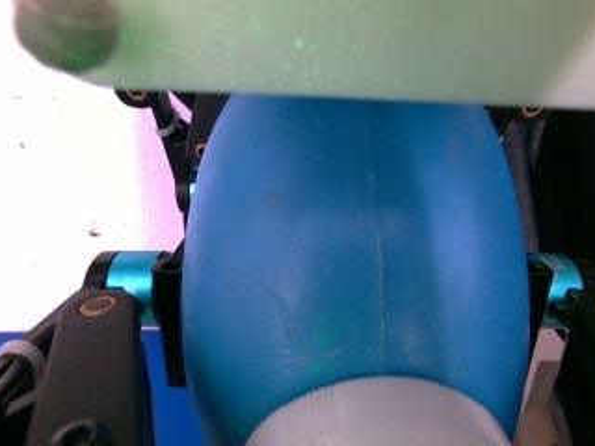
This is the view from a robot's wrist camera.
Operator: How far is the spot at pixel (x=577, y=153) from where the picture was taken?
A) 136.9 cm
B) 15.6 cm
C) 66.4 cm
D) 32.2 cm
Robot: D
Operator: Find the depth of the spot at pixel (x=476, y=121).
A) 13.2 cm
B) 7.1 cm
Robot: B
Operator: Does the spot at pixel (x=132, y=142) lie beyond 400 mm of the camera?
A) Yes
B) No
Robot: B
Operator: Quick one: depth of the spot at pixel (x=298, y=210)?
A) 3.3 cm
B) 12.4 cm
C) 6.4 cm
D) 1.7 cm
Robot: C
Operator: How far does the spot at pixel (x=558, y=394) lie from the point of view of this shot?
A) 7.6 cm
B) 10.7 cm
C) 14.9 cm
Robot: A
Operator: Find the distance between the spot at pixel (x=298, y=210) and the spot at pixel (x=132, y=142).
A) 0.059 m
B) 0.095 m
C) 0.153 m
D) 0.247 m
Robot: D
